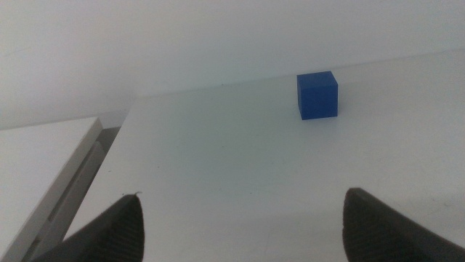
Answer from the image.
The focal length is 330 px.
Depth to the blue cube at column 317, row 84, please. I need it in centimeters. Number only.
44.6
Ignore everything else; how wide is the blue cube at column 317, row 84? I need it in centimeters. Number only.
5.1
